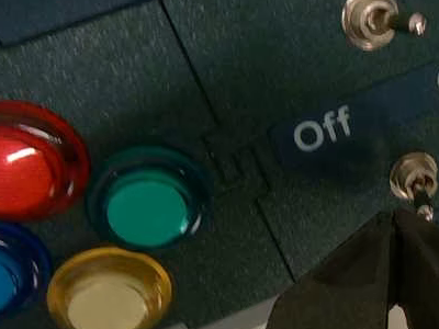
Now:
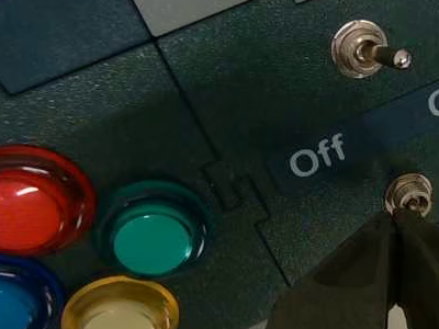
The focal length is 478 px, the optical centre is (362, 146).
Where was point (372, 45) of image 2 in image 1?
[384, 13]
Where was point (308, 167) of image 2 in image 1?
[313, 141]
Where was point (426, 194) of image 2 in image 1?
[432, 174]
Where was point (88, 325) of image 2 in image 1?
[75, 298]
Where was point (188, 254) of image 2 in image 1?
[184, 227]
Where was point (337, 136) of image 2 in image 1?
[343, 109]
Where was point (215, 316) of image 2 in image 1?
[209, 295]
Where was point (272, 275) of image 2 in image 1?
[270, 254]
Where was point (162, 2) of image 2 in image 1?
out of view
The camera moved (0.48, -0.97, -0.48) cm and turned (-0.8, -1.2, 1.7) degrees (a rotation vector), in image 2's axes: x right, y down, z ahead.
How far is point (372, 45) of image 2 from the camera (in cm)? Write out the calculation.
Same point in image 1: (384, 13)
Lens distortion: small
With the camera's turn undone = (384, 13) rotated by (0.8, 1.2, -1.7) degrees = (390, 5)
Shift in y = 5 - 45 = -40 px
Pixels from centre = 5 - 146 = -141 px
Depth = (focal length · move down - pixels from centre · move ahead) / shift = (478 · (-0.97) - (-141) · (-0.48)) / (-40) = (-463.66 - 67.68) / (-40) = -531.34 / (-40) = 13.3 cm
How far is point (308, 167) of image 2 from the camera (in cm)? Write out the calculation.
Same point in image 1: (313, 141)
Lens distortion: small
With the camera's turn undone = (313, 141) rotated by (0.8, 1.2, -1.7) degrees = (323, 136)
Shift in y = 136 - 167 = -31 px
Pixels from centre = 136 - 146 = -10 px
Depth = (focal length · move down - pixels from centre · move ahead) / shift = (478 · (-0.97) - (-10) · (-0.48)) / (-31) = (-463.66 - 4.8) / (-31) = -468.46 / (-31) = 15.1 cm
